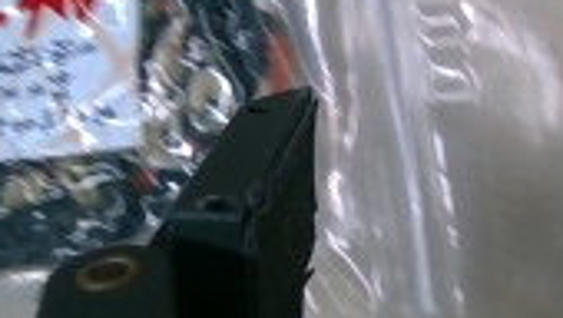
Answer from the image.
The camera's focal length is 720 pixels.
> Calculate the distance from pixel x=508, y=14 to pixel x=127, y=230.
A. 90 mm
B. 186 mm
A.
> What's the distance to pixel x=485, y=309 from the camera position?
A. 74 mm
B. 130 mm
C. 43 mm
D. 225 mm
B.
> Going by depth from the camera, is pixel x=220, y=250 the nearer one relative to pixel x=362, y=263?
A. No
B. Yes
B.
> Quick check: how far is pixel x=485, y=309 from pixel x=385, y=94?
A. 46 mm
B. 72 mm
C. 112 mm
D. 30 mm
A.
> How far is pixel x=508, y=14 from me, looking through this camera?
A. 138 mm
B. 226 mm
C. 373 mm
A.
> Next: pixel x=127, y=230 or pixel x=468, y=107, which is closer to the camera?
A. pixel x=127, y=230
B. pixel x=468, y=107
B.
> Less than 110 mm between the lens and pixel x=385, y=94?
A. Yes
B. No
B.
